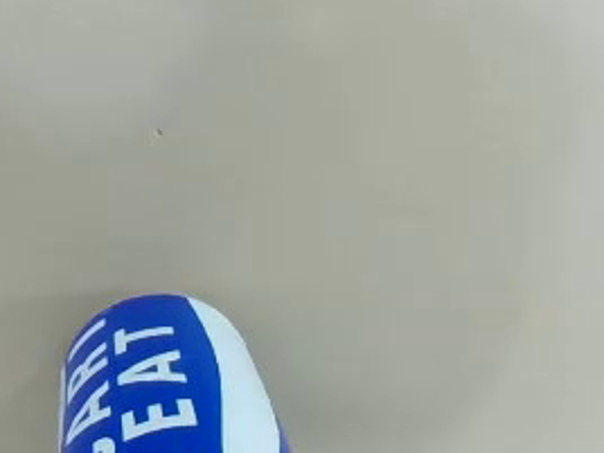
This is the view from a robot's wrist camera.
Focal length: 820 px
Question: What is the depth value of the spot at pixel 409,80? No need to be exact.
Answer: Close to 21 cm.

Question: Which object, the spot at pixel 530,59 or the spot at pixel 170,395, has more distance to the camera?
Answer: That would be the spot at pixel 530,59.

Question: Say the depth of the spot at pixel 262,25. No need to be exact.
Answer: I'd estimate 20 cm.

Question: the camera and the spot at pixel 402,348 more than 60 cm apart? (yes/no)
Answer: no

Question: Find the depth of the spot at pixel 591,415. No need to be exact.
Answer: That's 26 cm.

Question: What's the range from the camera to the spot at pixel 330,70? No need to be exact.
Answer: Close to 20 cm.

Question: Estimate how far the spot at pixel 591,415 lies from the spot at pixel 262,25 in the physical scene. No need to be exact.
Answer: Approximately 17 cm.

